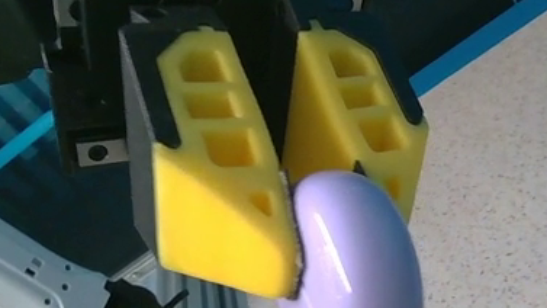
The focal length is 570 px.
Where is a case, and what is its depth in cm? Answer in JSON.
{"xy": [360, 295], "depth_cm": 10.4}
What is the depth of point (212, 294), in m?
0.687
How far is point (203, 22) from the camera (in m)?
0.139
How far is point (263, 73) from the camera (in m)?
0.171
